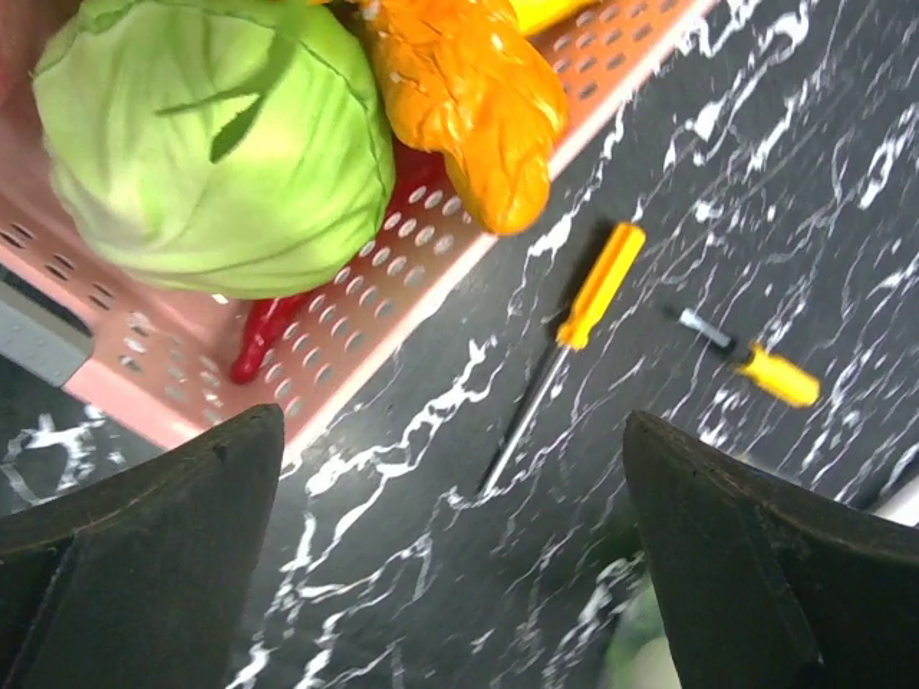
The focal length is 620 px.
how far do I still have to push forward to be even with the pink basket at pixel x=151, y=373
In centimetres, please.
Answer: 3.1 centimetres
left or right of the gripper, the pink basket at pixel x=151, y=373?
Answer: Left
